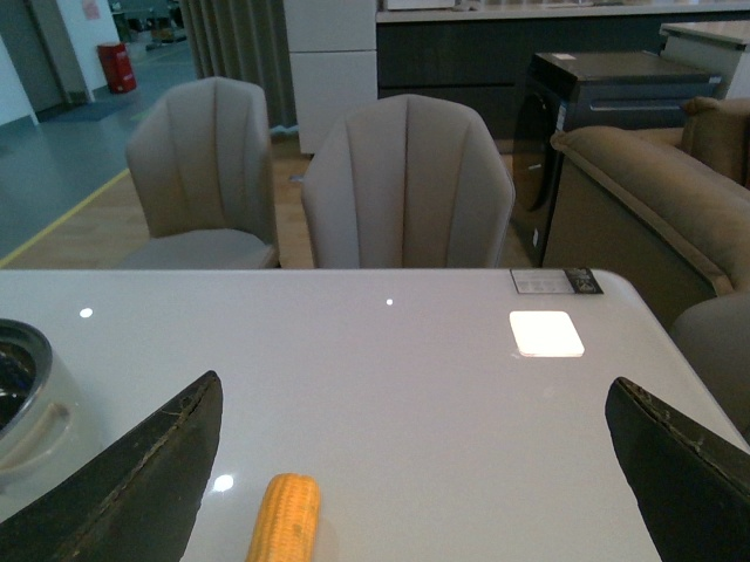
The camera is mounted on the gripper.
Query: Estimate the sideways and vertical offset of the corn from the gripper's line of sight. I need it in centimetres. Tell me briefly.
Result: Shift it 8.1 cm left and 28.1 cm down.
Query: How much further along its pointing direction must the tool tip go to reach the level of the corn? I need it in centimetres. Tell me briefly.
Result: 15.3 cm from the fingertips.
